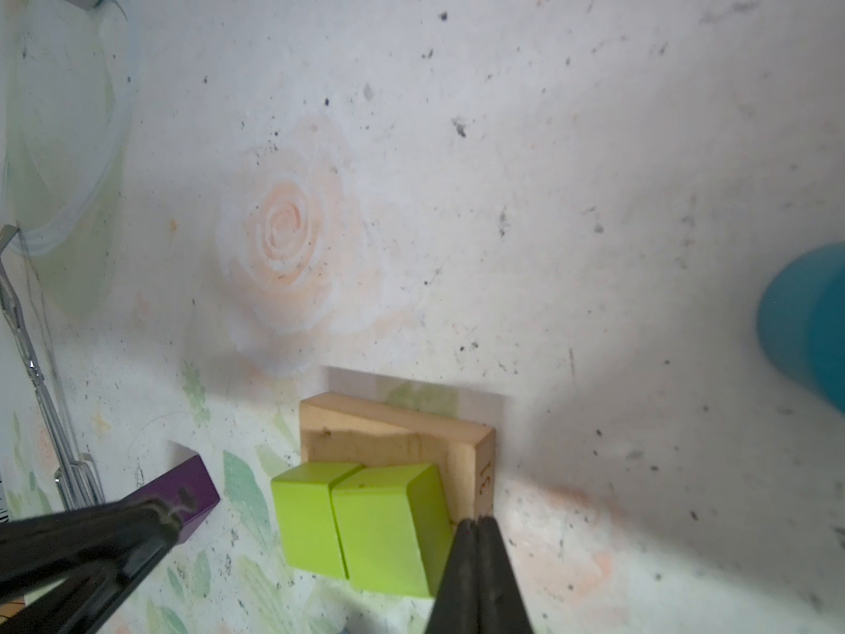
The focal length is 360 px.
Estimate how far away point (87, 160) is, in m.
0.22
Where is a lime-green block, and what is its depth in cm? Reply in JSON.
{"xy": [389, 505], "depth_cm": 9.7}
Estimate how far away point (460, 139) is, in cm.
10.8
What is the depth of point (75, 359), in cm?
26.8
